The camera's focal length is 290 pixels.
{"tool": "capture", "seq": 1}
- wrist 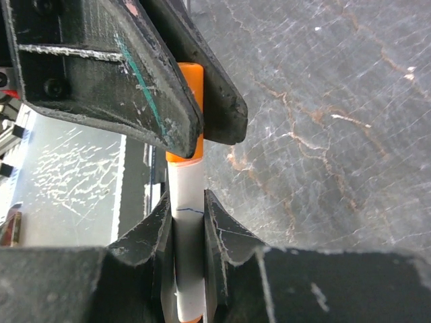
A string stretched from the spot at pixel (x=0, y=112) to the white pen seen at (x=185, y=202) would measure 4.057 m.
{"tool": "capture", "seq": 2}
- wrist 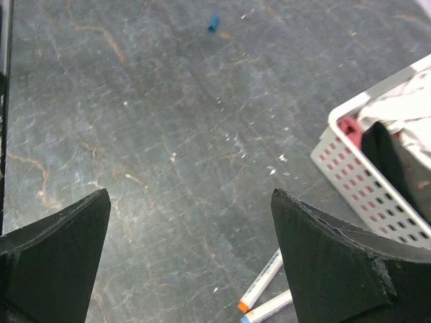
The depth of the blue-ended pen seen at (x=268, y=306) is 0.305 m.
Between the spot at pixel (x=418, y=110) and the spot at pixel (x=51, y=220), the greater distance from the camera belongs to the spot at pixel (x=418, y=110).
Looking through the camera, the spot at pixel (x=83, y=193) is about 0.340 m away.
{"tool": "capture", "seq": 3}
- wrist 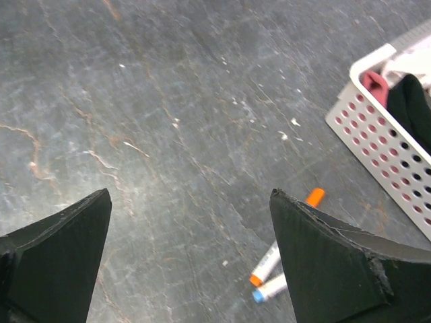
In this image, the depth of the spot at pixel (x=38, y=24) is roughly 0.376 m.
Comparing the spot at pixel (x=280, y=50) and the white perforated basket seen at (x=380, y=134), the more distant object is the spot at pixel (x=280, y=50).
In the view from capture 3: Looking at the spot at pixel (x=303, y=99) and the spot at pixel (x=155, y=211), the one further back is the spot at pixel (x=303, y=99).
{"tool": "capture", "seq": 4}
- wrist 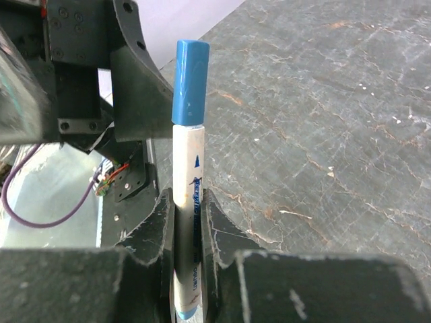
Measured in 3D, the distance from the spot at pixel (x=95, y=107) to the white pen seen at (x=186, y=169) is 0.126 m.
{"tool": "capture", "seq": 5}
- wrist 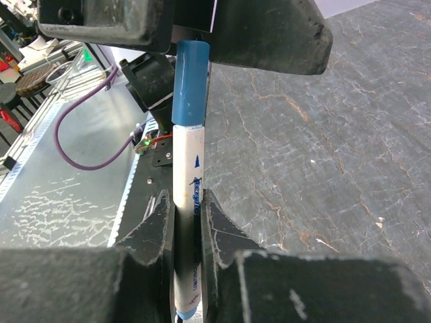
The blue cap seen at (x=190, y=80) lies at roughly 0.103 m from the camera.
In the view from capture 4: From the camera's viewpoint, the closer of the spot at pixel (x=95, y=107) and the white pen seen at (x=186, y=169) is the white pen seen at (x=186, y=169).
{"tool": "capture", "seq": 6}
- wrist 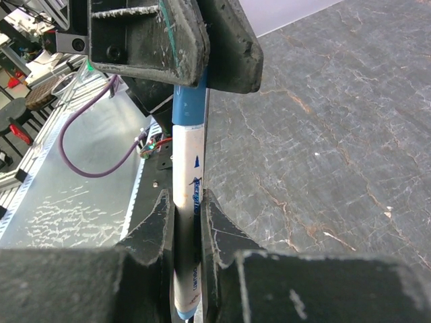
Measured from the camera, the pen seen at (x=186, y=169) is 0.113 m away.
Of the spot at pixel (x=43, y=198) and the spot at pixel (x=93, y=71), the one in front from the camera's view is the spot at pixel (x=43, y=198).
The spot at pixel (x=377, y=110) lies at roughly 0.382 m from the camera.
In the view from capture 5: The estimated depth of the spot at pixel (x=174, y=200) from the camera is 0.119 m.
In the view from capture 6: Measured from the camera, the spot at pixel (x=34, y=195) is 0.621 m away.
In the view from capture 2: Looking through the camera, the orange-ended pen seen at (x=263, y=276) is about 0.315 m away.
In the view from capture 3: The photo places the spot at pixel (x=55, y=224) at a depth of 0.092 m.
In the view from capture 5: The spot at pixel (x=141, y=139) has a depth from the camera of 0.551 m.
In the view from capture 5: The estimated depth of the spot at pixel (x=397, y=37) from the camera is 0.487 m.
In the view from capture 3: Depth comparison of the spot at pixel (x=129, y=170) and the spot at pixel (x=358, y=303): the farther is the spot at pixel (x=129, y=170).
